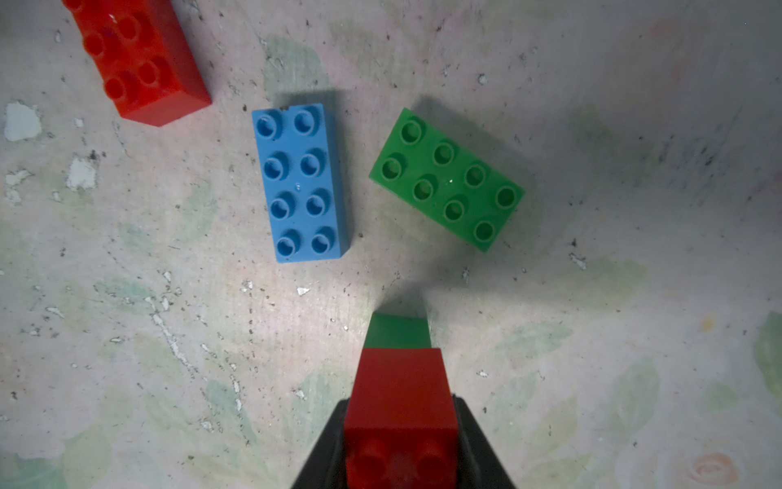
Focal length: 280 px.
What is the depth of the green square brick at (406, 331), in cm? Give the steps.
True span: about 3.2 cm
Opposite edges: (368, 330), (429, 332)
Span in the image = sqrt((429 - 368)^2 + (332 - 330)^2) = 61 px
Distance from the camera = focal length * true span / span in the image = 280 * 3.2 / 61 = 14.7 cm
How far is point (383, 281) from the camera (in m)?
0.153
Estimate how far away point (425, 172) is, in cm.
12.5
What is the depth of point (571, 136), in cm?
13.5
